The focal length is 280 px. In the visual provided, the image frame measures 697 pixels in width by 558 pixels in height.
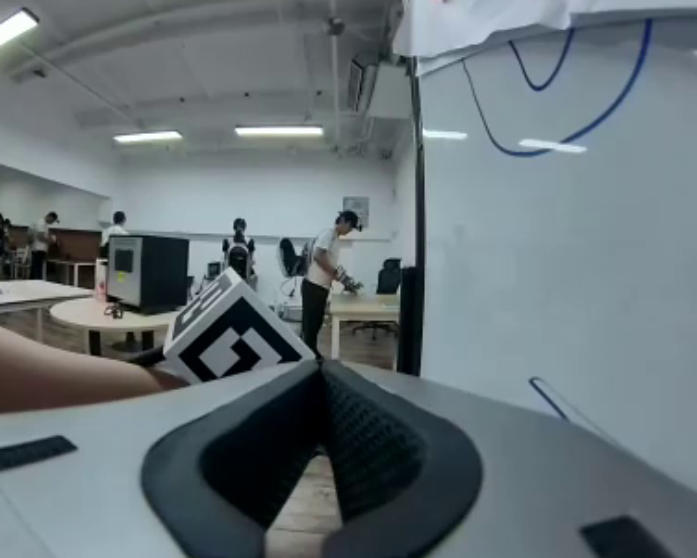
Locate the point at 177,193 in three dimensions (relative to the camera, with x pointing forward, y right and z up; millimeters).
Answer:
(4012, -2864, 1345)

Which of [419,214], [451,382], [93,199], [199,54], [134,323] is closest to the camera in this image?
[451,382]

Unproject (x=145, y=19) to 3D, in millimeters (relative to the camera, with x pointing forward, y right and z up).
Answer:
(1590, -1992, 2475)

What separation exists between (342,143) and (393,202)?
1.240 metres

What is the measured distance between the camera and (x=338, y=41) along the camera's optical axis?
83.48 inches

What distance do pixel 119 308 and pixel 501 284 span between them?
6.502 ft

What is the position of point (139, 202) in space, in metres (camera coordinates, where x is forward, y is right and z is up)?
(4.016, -3.655, 1.211)

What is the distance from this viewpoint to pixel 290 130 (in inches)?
131.28

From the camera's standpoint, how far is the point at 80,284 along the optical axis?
3961 mm

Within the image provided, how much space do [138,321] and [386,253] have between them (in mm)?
3640

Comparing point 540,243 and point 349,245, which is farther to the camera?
point 349,245

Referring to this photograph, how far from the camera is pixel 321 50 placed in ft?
7.774

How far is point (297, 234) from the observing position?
4266 mm

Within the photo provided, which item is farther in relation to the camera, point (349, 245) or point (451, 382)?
point (349, 245)

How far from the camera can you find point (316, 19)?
73.68 inches

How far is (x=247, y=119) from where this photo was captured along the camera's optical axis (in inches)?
136.69

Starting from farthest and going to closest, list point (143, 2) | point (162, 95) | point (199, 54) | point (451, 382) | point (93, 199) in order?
point (93, 199), point (162, 95), point (199, 54), point (143, 2), point (451, 382)

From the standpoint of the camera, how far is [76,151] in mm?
3218

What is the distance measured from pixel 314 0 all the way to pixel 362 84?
94.8 cm

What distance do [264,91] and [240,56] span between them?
776mm

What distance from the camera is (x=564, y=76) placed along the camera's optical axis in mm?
67

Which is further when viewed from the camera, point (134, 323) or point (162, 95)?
point (162, 95)

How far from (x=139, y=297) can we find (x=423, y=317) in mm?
1743
